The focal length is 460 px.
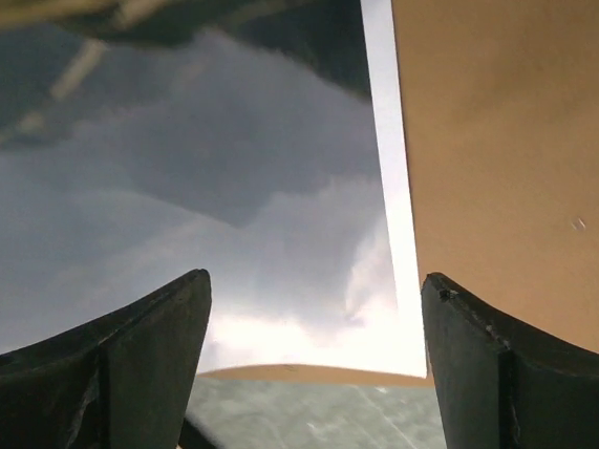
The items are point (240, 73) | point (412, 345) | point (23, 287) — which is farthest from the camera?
point (23, 287)

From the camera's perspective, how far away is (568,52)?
0.166 metres

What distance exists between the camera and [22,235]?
1.120 ft

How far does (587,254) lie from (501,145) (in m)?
0.065

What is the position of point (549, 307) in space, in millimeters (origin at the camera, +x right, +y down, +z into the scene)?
(123, 41, 214)

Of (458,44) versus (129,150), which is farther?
(129,150)

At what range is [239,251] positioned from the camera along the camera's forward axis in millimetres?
269

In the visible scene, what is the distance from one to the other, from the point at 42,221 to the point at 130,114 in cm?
12.4

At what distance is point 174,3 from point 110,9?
3.8cm

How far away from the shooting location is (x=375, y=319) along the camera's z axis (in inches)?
10.04

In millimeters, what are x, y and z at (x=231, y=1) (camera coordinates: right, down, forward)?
(-30, -100, 206)

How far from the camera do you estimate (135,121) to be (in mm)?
257

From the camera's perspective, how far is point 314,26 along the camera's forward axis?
197mm

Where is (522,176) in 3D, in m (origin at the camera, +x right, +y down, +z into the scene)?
(0.098, -0.021, 0.192)

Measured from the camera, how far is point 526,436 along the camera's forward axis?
2.65 inches

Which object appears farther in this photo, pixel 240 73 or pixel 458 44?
pixel 240 73

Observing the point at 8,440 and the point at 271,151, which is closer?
the point at 8,440

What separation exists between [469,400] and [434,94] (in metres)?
0.135

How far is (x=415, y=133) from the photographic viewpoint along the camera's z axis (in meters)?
0.201

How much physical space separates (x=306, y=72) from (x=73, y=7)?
12.8 centimetres

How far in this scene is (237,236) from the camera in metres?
0.265

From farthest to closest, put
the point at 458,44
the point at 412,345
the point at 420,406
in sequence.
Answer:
the point at 420,406
the point at 412,345
the point at 458,44
